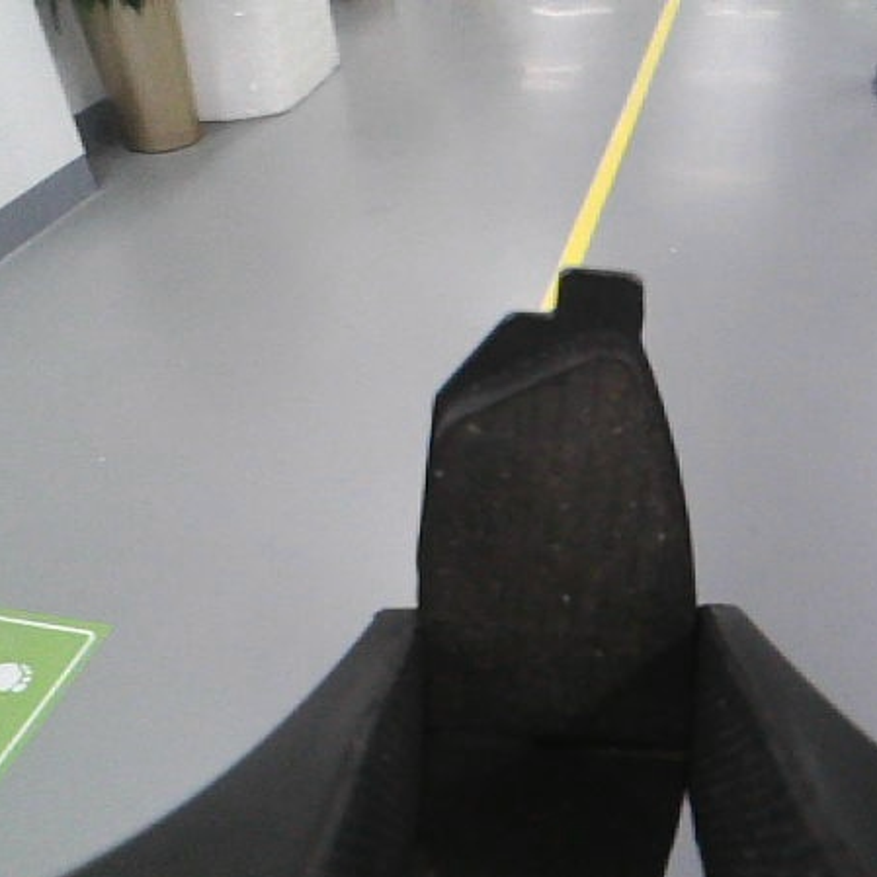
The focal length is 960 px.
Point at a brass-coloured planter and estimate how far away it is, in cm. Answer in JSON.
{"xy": [135, 43], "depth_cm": 289.0}
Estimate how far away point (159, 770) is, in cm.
128.1
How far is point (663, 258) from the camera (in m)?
2.421
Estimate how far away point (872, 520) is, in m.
1.637
